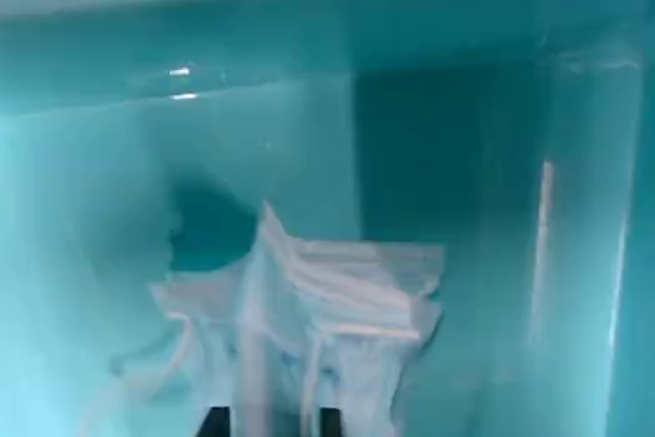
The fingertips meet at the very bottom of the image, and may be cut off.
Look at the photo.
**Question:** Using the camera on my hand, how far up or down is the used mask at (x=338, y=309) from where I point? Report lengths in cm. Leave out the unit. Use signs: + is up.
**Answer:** 3.6

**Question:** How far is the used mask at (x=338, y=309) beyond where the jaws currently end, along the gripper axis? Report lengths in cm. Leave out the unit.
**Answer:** 2.5

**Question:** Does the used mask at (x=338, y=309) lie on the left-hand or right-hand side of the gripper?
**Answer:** right

